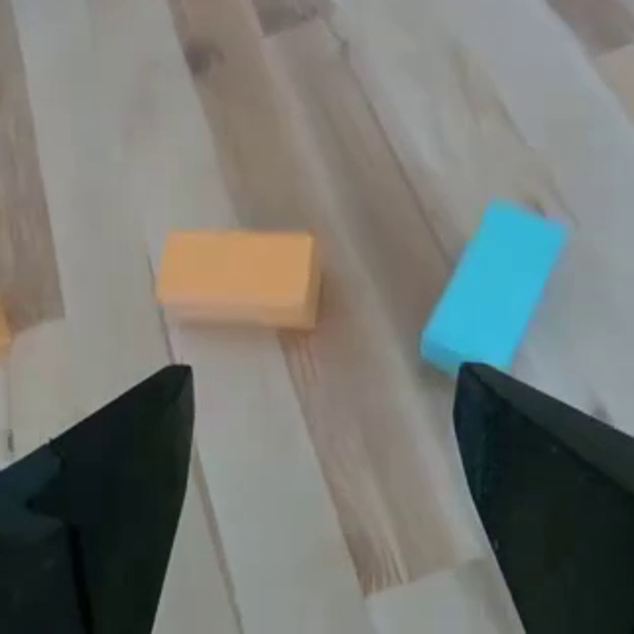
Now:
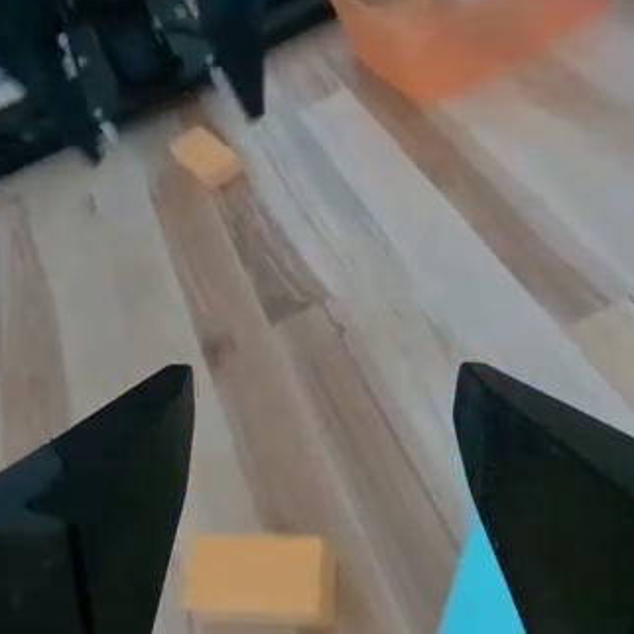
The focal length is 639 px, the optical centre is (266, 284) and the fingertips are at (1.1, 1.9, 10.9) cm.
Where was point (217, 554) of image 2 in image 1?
[194, 251]
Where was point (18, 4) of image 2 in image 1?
out of view
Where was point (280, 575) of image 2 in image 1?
[264, 273]
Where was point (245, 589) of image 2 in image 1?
[225, 283]
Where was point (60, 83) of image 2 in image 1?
out of view
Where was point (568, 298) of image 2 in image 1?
[601, 27]
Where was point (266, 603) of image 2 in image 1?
[249, 298]
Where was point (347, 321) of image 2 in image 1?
[352, 36]
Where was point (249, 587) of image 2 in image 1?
[230, 281]
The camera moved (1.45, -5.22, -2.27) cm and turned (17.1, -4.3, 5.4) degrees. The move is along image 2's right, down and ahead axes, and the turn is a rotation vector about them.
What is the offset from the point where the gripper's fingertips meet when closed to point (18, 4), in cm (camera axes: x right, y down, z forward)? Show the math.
Match in image 1: out of view, so can't triangulate
Estimated depth ~ 23.8 cm
Right of the camera = (x - centre x) * depth / focal length = (18 - 266) * 23.8 / 639 = -9.2 cm
Down from the camera = (y - centre y) * depth / focal length = (4 - 284) * 23.8 / 639 = -10.4 cm
From the fingertips = (right, down, depth) - fingertips = (-9.2, -10.4, 23.8) - (1.1, 1.9, 10.9) = (-10.3, -12.3, 12.9) cm
Between the fingers? no
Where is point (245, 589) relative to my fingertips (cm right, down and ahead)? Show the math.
Match in image 1: (225, 283)
Lens distortion: small
Without the rotation = (225, 283) rotated by (-17.1, 4.3, -5.4) degrees = (282, 481)
Shift in y = 481 - 589 = -108 px
Pixels from centre = 481 - 284 = 197 px
Depth = (focal length * move down - pixels from centre * move ahead) / shift = (639 * (-5.22) - 197 * (-2.27)) / (-108) = (-3335.58 - (-447.19)) / (-108) = -2888.39 / (-108) = 26.7 cm
Right of the camera = (x - centre x) * depth / focal length = (245 - 266) * 26.7 / 639 = -0.9 cm
Down from the camera = (y - centre y) * depth / focal length = (589 - 284) * 26.7 / 639 = 12.7 cm
From the fingertips = (right, down, depth) - fingertips = (-0.9, 12.7, 26.7) - (1.1, 1.9, 10.9) = (-2.0, 10.8, 15.8) cm
Between the fingers? no
